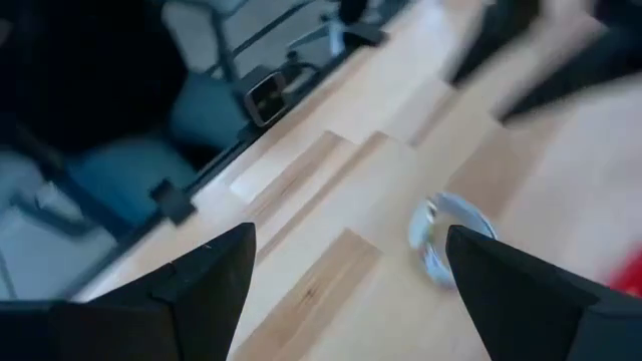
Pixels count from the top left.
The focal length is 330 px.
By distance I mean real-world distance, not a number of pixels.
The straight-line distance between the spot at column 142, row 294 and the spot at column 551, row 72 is 18.7 cm.
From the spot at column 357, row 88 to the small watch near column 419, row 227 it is 17.9 cm.
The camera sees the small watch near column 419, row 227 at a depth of 25.8 cm.
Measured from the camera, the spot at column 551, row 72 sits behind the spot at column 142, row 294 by 9.4 cm.
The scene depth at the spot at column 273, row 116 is 34.4 cm.
